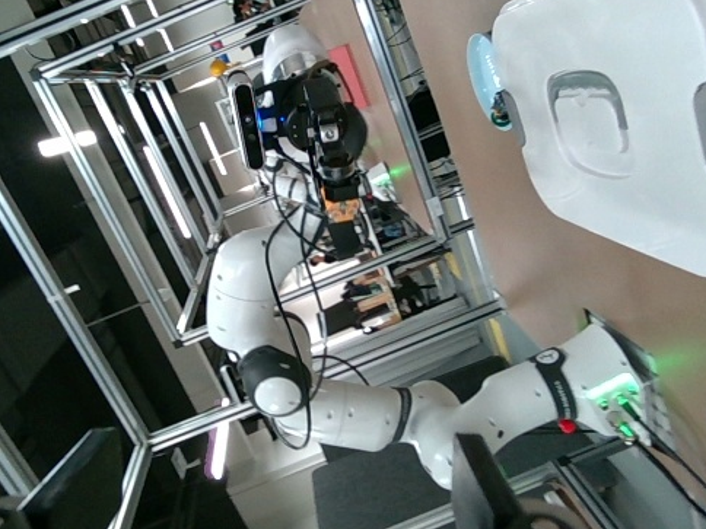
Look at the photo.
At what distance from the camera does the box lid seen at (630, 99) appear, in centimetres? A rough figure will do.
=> 41 cm
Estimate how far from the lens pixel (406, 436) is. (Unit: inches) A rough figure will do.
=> 38 in
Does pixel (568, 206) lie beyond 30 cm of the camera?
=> yes
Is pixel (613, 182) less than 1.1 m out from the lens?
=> yes
